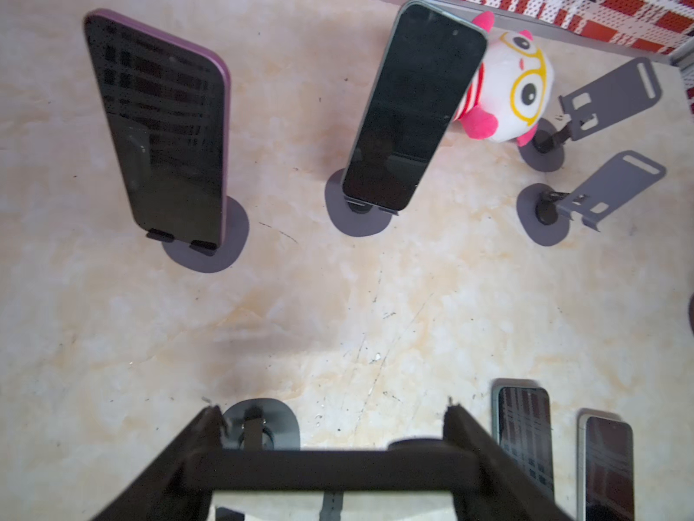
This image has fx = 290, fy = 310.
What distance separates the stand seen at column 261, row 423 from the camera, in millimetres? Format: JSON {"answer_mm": 270}
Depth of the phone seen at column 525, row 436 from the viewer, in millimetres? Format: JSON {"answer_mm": 343}
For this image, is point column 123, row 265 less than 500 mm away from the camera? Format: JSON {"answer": true}
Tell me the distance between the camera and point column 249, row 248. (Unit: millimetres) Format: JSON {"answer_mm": 311}
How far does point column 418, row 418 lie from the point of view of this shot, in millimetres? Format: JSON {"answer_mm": 324}
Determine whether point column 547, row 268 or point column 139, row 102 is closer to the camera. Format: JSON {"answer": "point column 139, row 102"}
